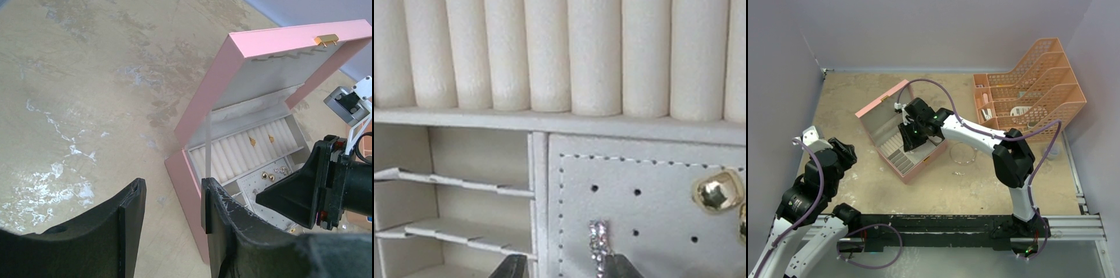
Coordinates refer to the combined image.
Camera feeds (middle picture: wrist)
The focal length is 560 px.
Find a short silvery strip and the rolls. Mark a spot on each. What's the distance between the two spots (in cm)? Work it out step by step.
Short silvery strip: pixel (597, 239), depth: about 16.0 cm
Rolls: pixel (595, 6), depth: about 14.6 cm
Offset in the image plane: about 6.2 cm
Depth offset = 16.0 - 14.6 = 1.4 cm
Straight-line distance = sqrt(offset in the image plane^2 + depth offset^2) = sqrt(6.2^2 + 1.4^2) = 6.4 cm
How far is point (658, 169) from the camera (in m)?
0.149
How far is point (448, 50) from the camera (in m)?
0.169
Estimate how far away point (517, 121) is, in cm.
15.6
